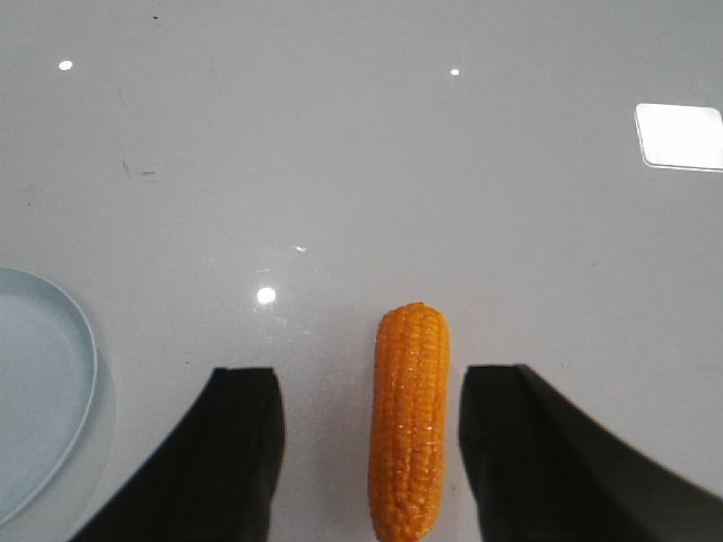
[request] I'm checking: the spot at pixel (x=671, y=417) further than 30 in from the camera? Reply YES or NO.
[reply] NO
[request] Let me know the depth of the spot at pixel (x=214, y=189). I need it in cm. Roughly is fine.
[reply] Approximately 44 cm.
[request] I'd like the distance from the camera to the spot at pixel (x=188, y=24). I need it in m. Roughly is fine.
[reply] I'd estimate 0.57 m.
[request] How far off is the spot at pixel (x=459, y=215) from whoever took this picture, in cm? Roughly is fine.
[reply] It's about 42 cm away.
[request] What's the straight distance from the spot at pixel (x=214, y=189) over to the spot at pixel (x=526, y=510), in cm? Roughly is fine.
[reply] It's about 40 cm.
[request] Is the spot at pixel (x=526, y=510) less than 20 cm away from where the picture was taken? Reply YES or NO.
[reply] YES
